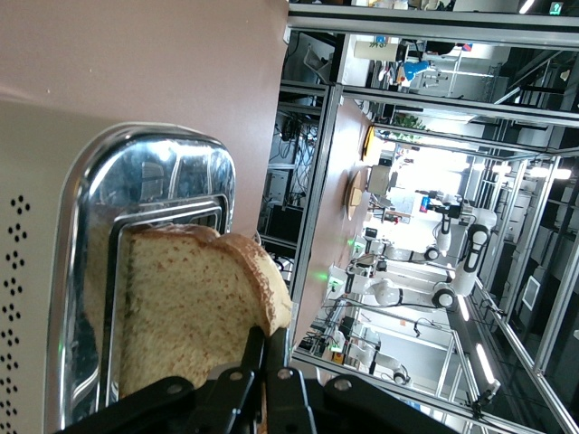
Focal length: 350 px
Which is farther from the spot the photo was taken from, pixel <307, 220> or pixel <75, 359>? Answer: Pixel <307, 220>.
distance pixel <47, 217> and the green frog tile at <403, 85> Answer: Not in this picture.
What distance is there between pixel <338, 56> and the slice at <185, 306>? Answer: ~54 inches.
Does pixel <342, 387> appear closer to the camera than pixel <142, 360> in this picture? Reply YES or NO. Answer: YES.
